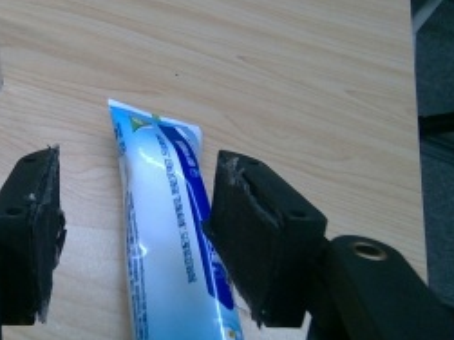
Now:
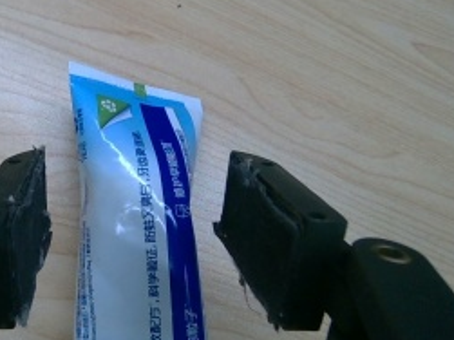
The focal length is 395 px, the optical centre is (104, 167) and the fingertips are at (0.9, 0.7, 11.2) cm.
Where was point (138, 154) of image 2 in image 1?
[162, 148]
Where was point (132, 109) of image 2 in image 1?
[153, 125]
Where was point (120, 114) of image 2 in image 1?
[145, 126]
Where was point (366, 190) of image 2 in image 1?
[331, 182]
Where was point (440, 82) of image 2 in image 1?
[370, 113]
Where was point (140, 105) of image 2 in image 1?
[158, 125]
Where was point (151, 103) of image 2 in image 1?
[165, 125]
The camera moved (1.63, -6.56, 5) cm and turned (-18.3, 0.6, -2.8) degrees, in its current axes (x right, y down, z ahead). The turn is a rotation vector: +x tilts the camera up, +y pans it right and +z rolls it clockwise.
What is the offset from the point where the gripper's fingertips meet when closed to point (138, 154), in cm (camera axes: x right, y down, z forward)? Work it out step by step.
In image 1: (162, 148)
Lens distortion: small
Without the rotation = (162, 148) rotated by (18.3, -0.6, 2.8) degrees = (166, 18)
Parallax in y = 18 − 154 = -136 px
Pixels from centre = 18 − 167 = -149 px
Depth = (focal length × move down − pixels from centre × move ahead) ÷ parallax = (395 × (-6.56) − (-149) × 5) ÷ (-136) = (-2591.2 − (-745)) ÷ (-136) = -1846.2 ÷ (-136) = 13.6 cm
Right of the camera = (x − centre x) × depth ÷ focal length = (138 − 104) × 13.6 ÷ 395 = 1.2 cm
Down from the camera = (y − centre y) × depth ÷ focal length = (154 − 167) × 13.6 ÷ 395 = -0.4 cm
From the fingertips = (right, down, depth) − fingertips = (1.2, -0.4, 13.6) − (0.9, 0.7, 11.2) = (0.3, -1.1, 2.4) cm
Between the fingers? no
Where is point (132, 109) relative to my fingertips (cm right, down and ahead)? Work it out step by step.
In image 1: (153, 125)
Lens distortion: small
Without the rotation = (153, 125) rotated by (18.3, -0.6, 2.8) degrees = (158, -9)
Parallax in y = -9 − 109 = -118 px
Pixels from centre = -9 − 167 = -176 px
Depth = (focal length × move down − pixels from centre × move ahead) ÷ parallax = (395 × (-6.56) − (-176) × 5) ÷ (-118) = (-2591.2 − (-880)) ÷ (-118) = -1711.2 ÷ (-118) = 14.5 cm
Right of the camera = (x − centre x) × depth ÷ focal length = (132 − 104) × 14.5 ÷ 395 = 1.0 cm
Down from the camera = (y − centre y) × depth ÷ focal length = (109 − 167) × 14.5 ÷ 395 = -2.1 cm
From the fingertips = (right, down, depth) − fingertips = (1.0, -2.1, 14.5) − (0.9, 0.7, 11.2) = (0.1, -2.8, 3.3) cm
Between the fingers? no
